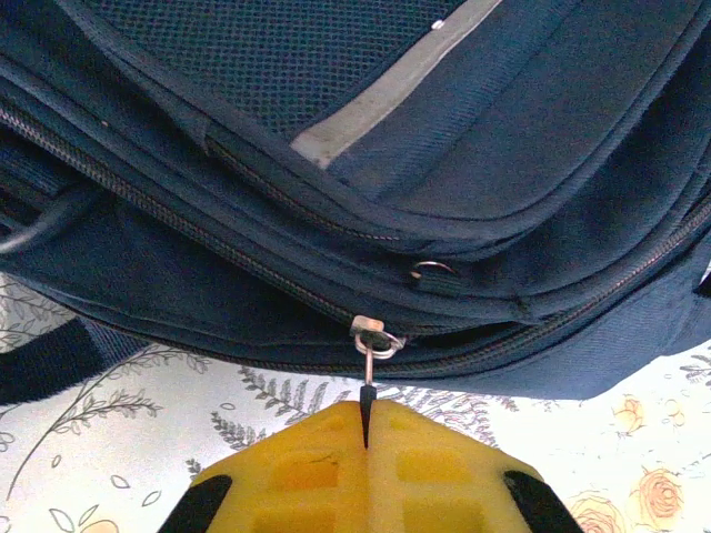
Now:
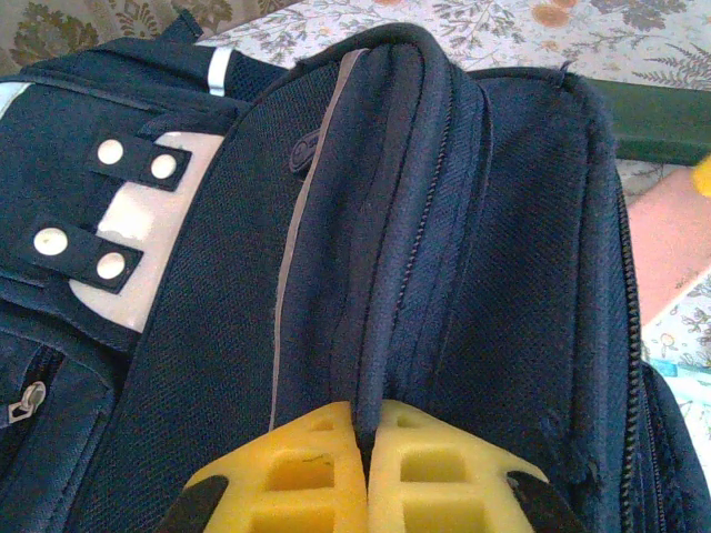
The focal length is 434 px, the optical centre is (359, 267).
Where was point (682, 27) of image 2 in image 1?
out of view
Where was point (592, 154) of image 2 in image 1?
moved
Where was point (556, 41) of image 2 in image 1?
out of view
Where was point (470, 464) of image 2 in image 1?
on the gripper
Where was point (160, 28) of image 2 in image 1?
out of view
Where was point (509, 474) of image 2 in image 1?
on the gripper
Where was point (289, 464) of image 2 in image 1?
on the gripper
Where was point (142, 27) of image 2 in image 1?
out of view
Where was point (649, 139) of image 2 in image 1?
out of view
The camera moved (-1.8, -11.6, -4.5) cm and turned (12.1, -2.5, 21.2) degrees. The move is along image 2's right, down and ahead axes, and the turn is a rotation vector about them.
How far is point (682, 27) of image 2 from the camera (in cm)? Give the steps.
Match in image 1: out of view, so can't triangulate
Depth ≈ 47.4 cm
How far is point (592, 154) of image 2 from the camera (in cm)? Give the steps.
Match in image 1: it moved, so can't triangulate
Depth ≈ 9.8 cm
